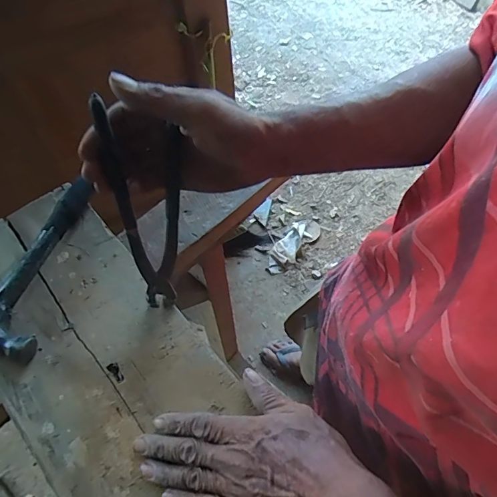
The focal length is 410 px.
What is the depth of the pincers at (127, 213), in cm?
37.0
